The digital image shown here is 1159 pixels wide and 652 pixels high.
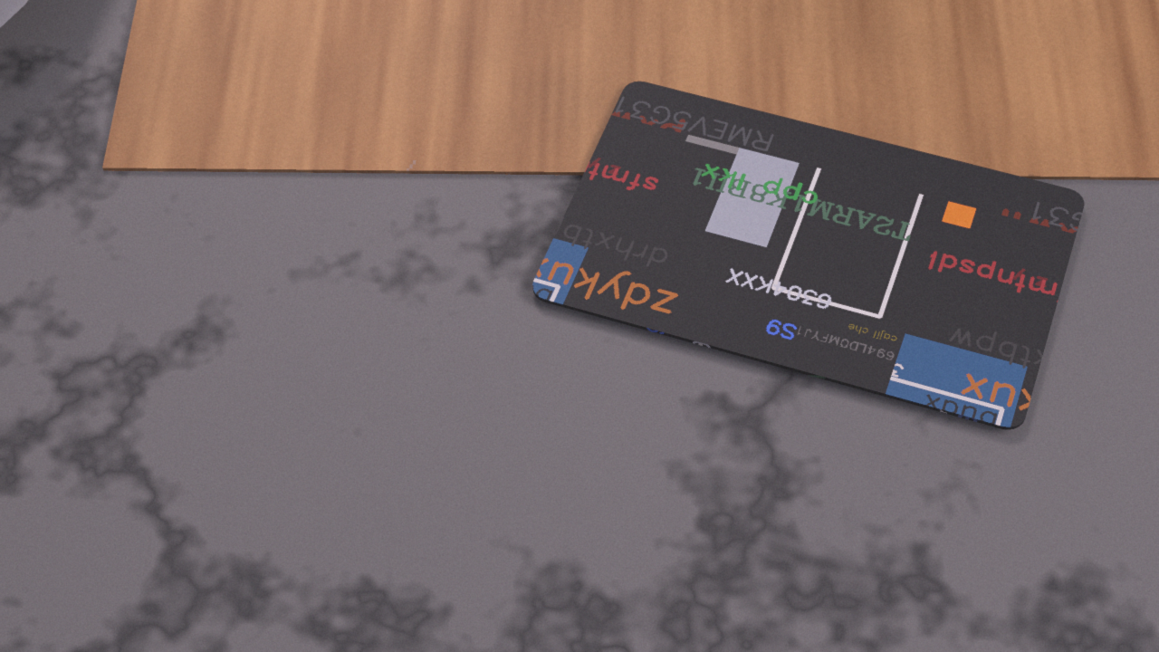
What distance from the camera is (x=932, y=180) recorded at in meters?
0.376

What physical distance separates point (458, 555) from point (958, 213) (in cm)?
11.0

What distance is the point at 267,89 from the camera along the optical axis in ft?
1.285

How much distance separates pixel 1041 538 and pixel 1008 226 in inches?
2.46

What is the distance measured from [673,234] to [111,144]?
10.4 centimetres

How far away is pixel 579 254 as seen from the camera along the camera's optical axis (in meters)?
0.366

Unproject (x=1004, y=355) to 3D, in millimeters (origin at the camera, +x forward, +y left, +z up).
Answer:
(352, -71, -5)

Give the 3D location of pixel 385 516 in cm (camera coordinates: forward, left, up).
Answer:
(33.7, 3.1, -3.0)

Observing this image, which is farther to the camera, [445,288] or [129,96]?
[129,96]

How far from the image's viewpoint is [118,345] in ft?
1.173

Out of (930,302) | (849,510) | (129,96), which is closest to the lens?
(849,510)

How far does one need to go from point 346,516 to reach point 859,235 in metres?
0.103

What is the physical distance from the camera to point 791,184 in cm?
37.6

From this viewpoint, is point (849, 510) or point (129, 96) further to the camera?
point (129, 96)

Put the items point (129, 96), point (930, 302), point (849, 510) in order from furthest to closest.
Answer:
point (129, 96) → point (930, 302) → point (849, 510)

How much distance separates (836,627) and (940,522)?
0.085 ft

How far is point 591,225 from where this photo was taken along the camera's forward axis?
0.370 meters

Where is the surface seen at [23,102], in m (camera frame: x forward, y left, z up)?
(0.391, 0.103, 0.041)

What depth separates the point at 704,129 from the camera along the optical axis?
384 mm

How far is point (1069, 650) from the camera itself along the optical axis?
1.053 ft

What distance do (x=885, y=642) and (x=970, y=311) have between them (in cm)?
6.5

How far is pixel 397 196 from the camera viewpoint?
37.7cm
